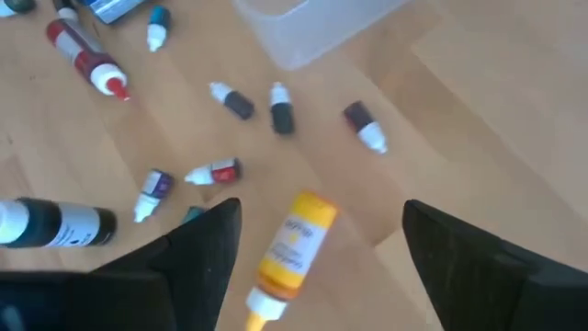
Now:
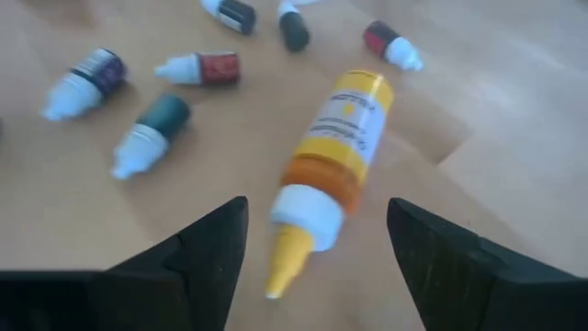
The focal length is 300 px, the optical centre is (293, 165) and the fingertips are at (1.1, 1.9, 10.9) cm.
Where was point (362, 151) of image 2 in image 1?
[298, 269]
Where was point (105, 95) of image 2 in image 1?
[161, 198]
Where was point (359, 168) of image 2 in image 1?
[294, 281]
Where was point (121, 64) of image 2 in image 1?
[169, 177]
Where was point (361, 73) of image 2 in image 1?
[310, 199]
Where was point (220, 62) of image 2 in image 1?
[225, 172]
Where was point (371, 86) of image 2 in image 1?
[314, 215]
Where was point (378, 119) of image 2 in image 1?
[316, 239]
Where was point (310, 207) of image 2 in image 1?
[263, 306]
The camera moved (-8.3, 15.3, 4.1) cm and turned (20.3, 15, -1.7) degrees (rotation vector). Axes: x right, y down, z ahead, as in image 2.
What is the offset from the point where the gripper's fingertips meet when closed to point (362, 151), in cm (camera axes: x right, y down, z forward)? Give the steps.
Same point in image 1: (298, 269)
Lens distortion: small
With the camera's turn undone = (298, 269) rotated by (-20.3, -15, 1.7) degrees = (203, 418)
Parallax in y = 418 - 151 = 267 px
Pixels from centre = 418 - 165 = 253 px
Depth = (focal length * move down - pixels from centre * move ahead) / parallax = (300 * 15.3 - 253 * 4.1) / 267 = (4590 - 1037.3) / 267 = 3552.7 / 267 = 13.3 cm
Right of the camera = (x - centre x) * depth / focal length = (362 - 293) * 13.3 / 300 = 3.1 cm
Down from the camera = (y - centre y) * depth / focal length = (151 - 165) * 13.3 / 300 = -0.6 cm
Offset = (right, down, depth) - fingertips = (3.1, -0.6, 13.3) - (1.1, 1.9, 10.9) = (2.0, -2.5, 2.4) cm
Would closing now pinch that exact spot? no
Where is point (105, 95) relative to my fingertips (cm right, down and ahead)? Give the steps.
Same point in image 1: (161, 198)
Lens distortion: small
With the camera's turn undone = (161, 198) rotated by (-20.3, -15, 1.7) degrees = (23, 327)
Parallax in y = 327 - 95 = 232 px
Pixels from centre = 327 - 165 = 162 px
Depth = (focal length * move down - pixels from centre * move ahead) / parallax = (300 * 15.3 - 162 * 4.1) / 232 = (4590 - 664.2) / 232 = 3925.8 / 232 = 16.9 cm
Right of the camera = (x - centre x) * depth / focal length = (105 - 293) * 16.9 / 300 = -10.6 cm
Down from the camera = (y - centre y) * depth / focal length = (95 - 165) * 16.9 / 300 = -3.9 cm
Offset = (right, down, depth) - fingertips = (-10.6, -3.9, 16.9) - (1.1, 1.9, 10.9) = (-11.7, -5.8, 6.0) cm
Would closing now pinch that exact spot? no
